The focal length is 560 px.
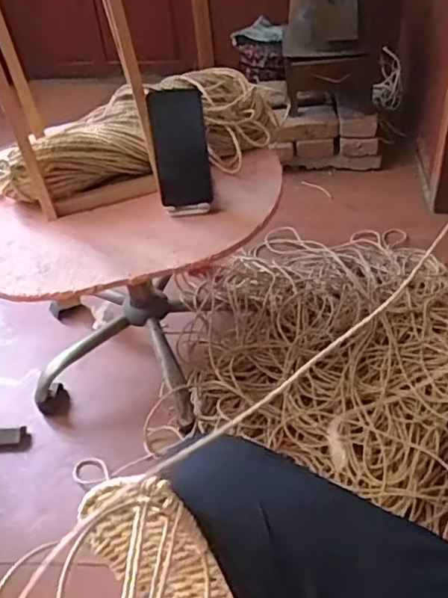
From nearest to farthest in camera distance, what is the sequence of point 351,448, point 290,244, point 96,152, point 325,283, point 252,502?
point 252,502, point 96,152, point 351,448, point 325,283, point 290,244

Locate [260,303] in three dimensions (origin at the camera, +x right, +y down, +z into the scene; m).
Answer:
(0.077, 0.007, 1.139)

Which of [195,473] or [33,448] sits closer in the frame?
[195,473]

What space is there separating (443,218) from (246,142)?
0.78m

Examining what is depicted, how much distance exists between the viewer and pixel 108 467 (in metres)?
1.01

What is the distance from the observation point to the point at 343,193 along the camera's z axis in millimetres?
1520

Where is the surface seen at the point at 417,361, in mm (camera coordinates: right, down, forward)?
(353, 113, 1000)

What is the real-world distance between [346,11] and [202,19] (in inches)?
25.09

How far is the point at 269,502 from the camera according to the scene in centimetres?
43.5

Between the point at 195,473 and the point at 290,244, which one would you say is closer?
the point at 195,473

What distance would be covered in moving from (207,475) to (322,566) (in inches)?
4.21

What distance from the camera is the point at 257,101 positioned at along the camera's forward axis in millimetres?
941

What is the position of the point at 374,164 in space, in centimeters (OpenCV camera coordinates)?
(43.8, -39.3, 158.3)

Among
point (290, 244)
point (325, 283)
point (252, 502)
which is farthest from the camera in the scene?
point (290, 244)

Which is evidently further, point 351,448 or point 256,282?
point 256,282

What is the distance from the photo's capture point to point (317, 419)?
0.98 m

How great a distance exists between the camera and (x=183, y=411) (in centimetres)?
100.7

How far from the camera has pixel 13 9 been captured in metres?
1.91

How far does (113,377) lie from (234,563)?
2.463 feet

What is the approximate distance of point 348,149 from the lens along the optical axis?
1555mm

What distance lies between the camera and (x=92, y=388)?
1.12 m

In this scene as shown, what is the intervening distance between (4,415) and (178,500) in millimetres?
785

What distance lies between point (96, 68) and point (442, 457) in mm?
1829
